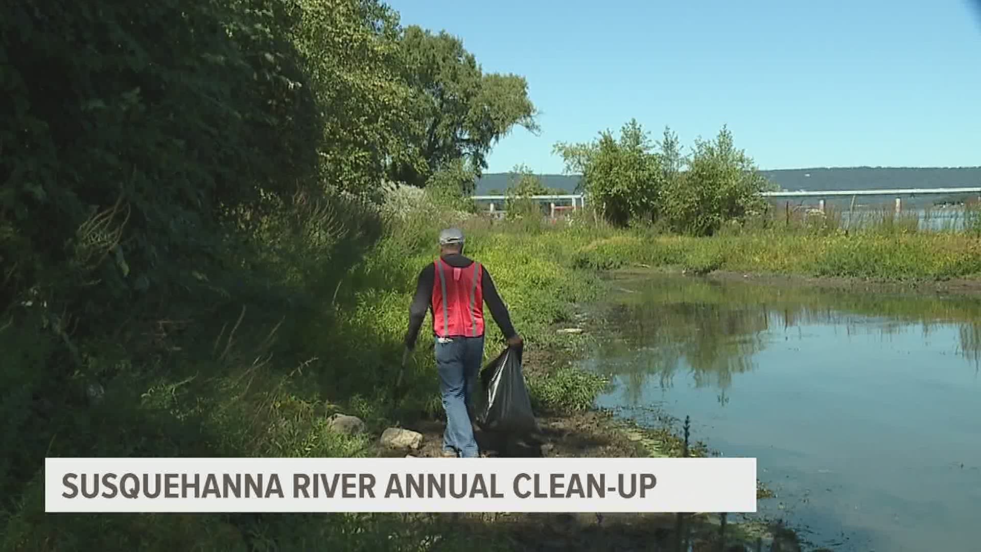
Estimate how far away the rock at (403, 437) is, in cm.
850.8
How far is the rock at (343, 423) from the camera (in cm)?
846.9
